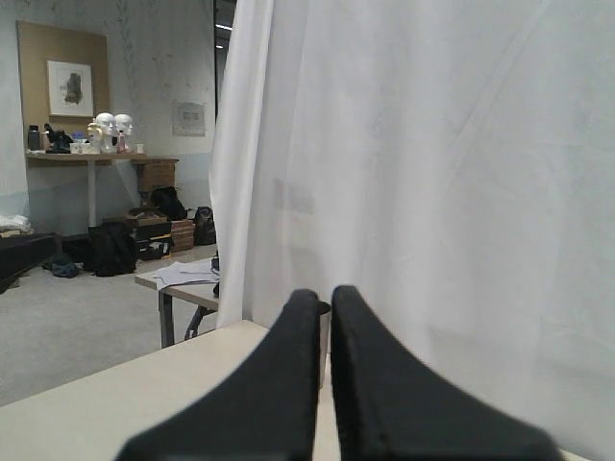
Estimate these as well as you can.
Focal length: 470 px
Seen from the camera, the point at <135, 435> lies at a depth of 72.6 centimeters.
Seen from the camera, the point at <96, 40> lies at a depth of 410.7 centimeters.
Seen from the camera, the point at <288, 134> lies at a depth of 99.0 centimeters.
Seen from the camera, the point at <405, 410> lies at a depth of 6.3 centimeters.
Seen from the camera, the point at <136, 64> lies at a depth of 438.9 centimeters.
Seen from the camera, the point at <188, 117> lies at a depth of 484.5 centimeters.
